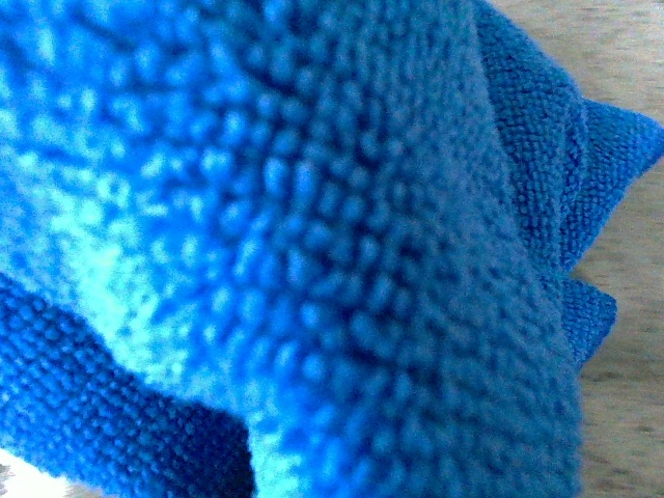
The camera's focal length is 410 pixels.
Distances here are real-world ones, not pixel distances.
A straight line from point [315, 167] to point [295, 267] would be 1 centimeter long.
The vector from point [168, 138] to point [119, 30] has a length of 1 centimeter.
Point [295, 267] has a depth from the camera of 4 centimeters.
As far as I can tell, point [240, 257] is 4 centimeters from the camera.
